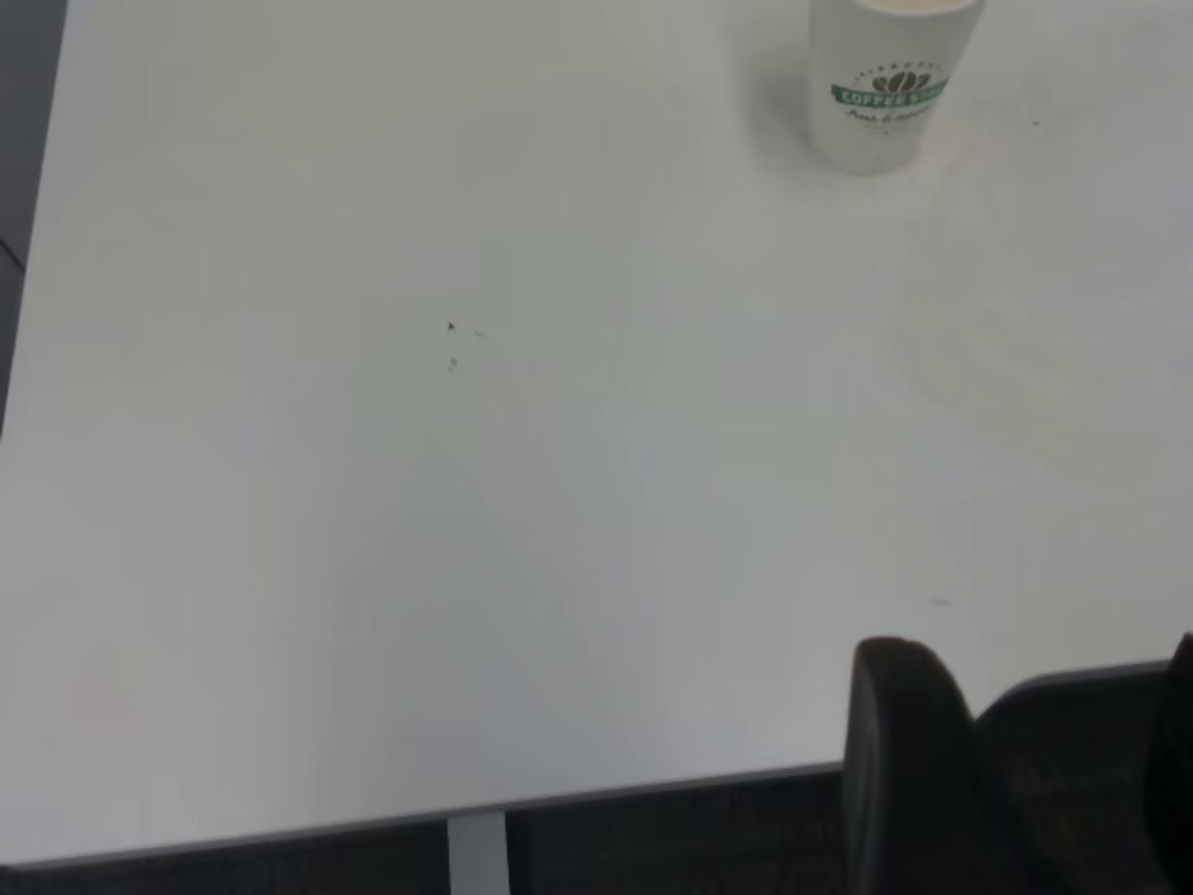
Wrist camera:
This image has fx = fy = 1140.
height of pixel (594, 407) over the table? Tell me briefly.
It's 0 mm up.
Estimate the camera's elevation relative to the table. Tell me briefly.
The camera is at 474 mm.
